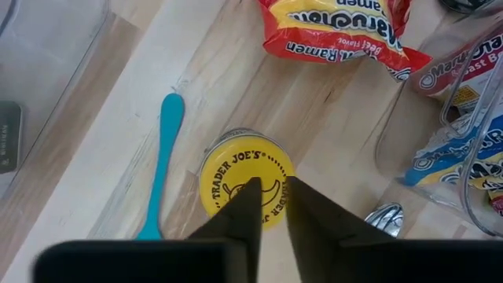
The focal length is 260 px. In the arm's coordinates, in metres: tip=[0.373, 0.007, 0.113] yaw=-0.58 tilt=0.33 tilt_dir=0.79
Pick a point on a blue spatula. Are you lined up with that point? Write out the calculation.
Blue spatula: at (171, 108)
Going straight down, the gripper lands at: (272, 182)
Gap right in the picture ≈ -0.073 m
Gap up in the picture ≈ 0.046 m
Picture right, in the arm's axes = (cos(yaw), sin(yaw)) = (cos(-0.58), sin(-0.58)) = (0.836, -0.548)
Picture up, in the arm's axes = (-sin(yaw), cos(yaw)) = (0.548, 0.836)
Move = gap right · picture right + gap up · picture up = -0.073 · (0.836, -0.548) + 0.046 · (0.548, 0.836) = (-0.036, 0.078) m
Goal = tip + move = (0.373, 0.007) + (-0.036, 0.078) = (0.337, 0.085) m
Length of the move = √((-0.036)² + 0.078²) = 0.086 m
Lined up (within 0.02 m)? 0.086 ≥ 0.02, so no
